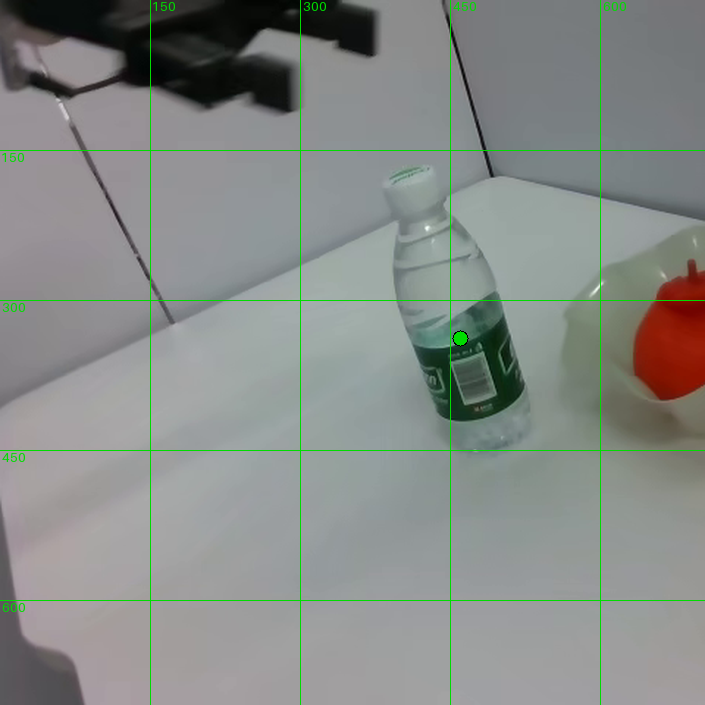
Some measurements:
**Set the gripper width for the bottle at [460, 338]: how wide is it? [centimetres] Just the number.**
5.9

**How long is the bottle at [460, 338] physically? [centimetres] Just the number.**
17.9

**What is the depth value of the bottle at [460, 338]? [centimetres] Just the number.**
51.4

